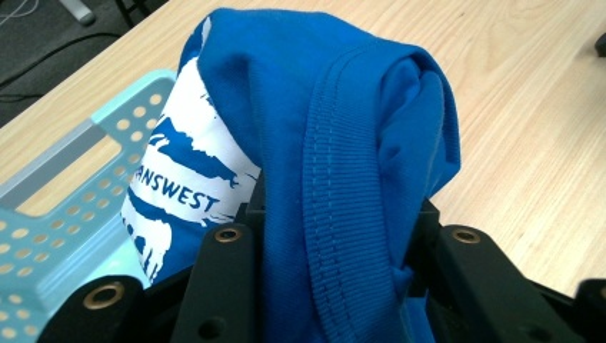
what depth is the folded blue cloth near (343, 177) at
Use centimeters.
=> Close to 7.2 cm.
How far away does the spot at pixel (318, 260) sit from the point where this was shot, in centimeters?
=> Looks like 6.8 cm.
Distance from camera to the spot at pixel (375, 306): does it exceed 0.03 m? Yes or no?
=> yes
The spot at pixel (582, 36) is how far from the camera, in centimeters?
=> Roughly 29.6 cm.
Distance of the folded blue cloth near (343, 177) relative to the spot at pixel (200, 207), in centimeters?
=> My estimate is 5.0 cm.
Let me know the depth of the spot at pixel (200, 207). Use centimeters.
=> It's 9.8 cm away.
